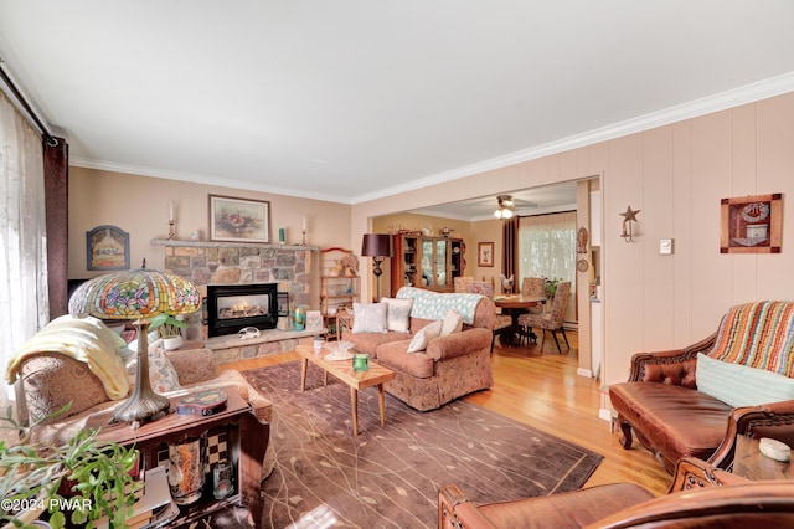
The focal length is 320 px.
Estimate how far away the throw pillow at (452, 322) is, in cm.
328.5
